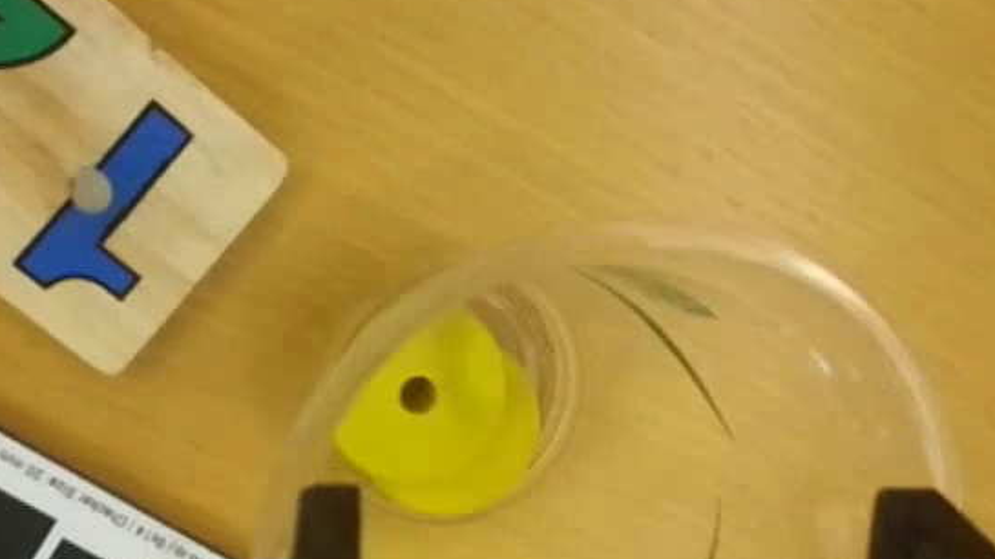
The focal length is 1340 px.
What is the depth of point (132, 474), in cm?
26.7
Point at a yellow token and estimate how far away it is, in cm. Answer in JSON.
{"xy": [439, 428], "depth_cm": 26.9}
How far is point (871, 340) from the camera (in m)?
0.29
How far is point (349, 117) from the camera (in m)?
0.26
